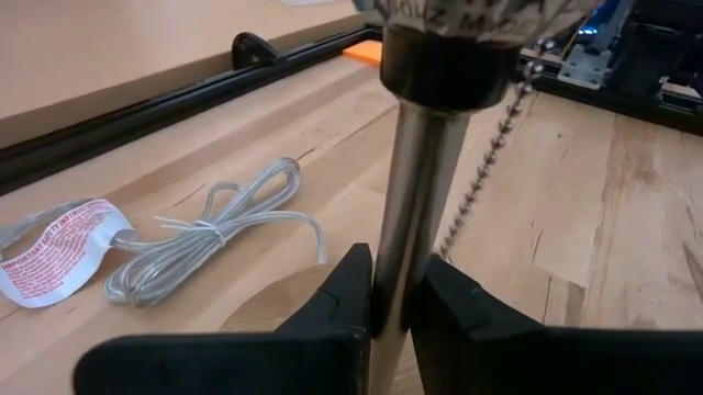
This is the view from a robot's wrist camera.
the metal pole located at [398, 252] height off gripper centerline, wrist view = up by 2 centimetres
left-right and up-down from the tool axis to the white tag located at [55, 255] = left by 18 centimetres; down by 4 centimetres
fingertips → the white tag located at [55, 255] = 20 centimetres
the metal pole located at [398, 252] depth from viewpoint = 7 centimetres
